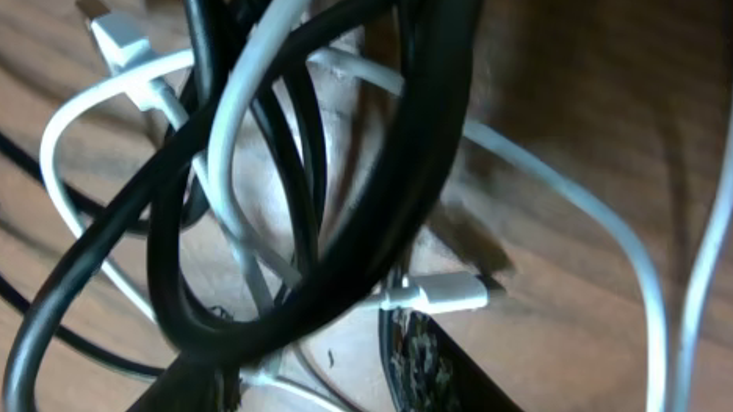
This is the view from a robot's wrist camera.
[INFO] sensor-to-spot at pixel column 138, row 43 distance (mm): 85
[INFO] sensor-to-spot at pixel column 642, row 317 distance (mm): 124
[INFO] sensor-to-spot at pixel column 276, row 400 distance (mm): 172
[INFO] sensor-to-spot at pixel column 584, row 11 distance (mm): 92
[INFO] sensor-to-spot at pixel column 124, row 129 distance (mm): 124
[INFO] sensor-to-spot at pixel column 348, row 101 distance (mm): 108
